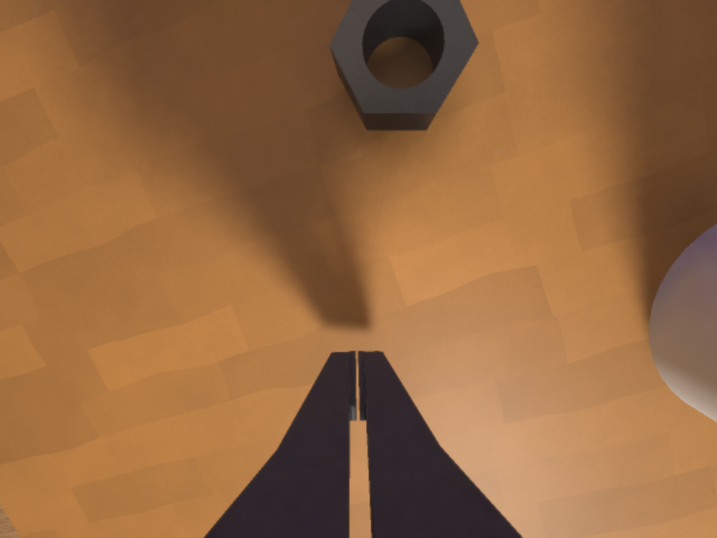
How far apart are the fingertips and the nut? A rough figure will do. Spell it out.
Answer:
four inches
Along the approach direction, how far is the spot at pixel (47, 118) past the fingertips? A rough figure will do. Spell it out.
Answer:
one inch
Quick one: lateral offset from the jaws to the spot at pixel (184, 212)? A rough figure will do. Spell it out.
Answer:
left by two inches
